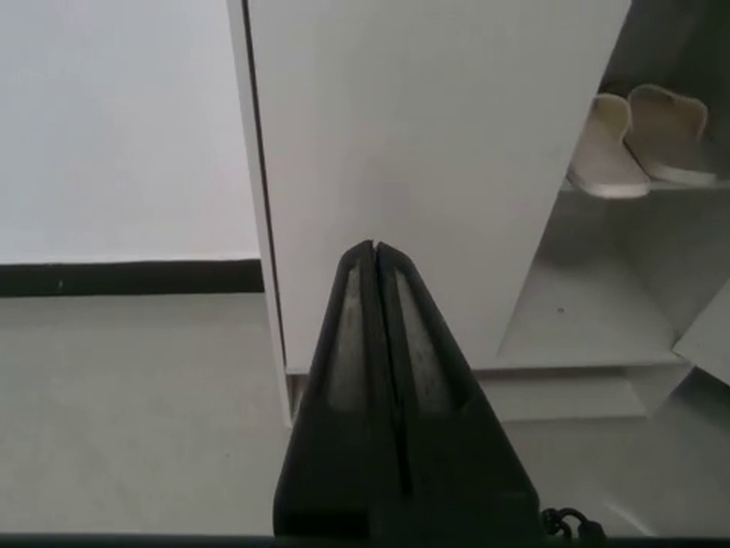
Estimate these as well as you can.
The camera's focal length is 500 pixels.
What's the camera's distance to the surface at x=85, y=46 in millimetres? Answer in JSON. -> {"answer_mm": 539}
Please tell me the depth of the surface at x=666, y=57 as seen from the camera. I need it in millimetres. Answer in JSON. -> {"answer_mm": 609}
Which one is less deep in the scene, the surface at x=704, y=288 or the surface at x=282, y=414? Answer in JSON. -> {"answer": "surface at x=704, y=288"}
